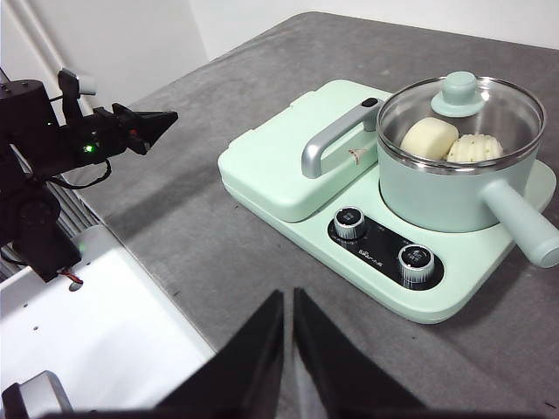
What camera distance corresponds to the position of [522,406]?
33.5cm

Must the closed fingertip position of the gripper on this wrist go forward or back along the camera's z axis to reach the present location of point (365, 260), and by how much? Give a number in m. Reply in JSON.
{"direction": "forward", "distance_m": 0.281}

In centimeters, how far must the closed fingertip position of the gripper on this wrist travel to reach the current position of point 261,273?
37.1

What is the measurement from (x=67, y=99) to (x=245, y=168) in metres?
0.232

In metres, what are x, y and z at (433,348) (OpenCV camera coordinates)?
(0.143, 0.136, 0.384)

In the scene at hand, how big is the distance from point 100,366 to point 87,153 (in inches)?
9.90

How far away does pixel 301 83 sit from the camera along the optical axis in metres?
0.815

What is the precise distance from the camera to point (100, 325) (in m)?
0.480

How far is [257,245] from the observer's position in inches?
20.60

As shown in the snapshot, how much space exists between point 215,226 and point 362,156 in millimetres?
229

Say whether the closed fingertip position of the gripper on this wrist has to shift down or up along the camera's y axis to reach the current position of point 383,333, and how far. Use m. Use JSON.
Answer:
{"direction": "down", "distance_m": 0.098}

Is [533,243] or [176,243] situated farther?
[176,243]

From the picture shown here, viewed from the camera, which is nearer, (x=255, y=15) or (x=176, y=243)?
(x=176, y=243)

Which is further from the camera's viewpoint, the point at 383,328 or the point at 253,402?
the point at 383,328

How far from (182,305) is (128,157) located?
37.8 centimetres

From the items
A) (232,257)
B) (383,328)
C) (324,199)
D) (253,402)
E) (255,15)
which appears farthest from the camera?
(255,15)

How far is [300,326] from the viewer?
0.098 metres

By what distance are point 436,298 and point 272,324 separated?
0.996 ft

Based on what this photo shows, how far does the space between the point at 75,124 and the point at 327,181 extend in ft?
1.012

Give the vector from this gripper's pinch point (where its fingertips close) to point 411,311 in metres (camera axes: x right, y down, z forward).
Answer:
(0.114, 0.065, 0.238)

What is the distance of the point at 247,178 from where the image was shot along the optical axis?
1.601 feet

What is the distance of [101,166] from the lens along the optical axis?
74.1 cm

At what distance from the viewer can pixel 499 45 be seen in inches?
29.96

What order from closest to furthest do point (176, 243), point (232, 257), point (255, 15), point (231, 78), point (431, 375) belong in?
point (431, 375) → point (232, 257) → point (176, 243) → point (231, 78) → point (255, 15)

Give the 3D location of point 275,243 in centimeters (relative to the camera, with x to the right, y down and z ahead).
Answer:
(-1.4, 4.6, 51.9)

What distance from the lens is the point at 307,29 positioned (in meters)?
1.012

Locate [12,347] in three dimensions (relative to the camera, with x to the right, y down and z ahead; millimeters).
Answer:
(-334, 170, 480)
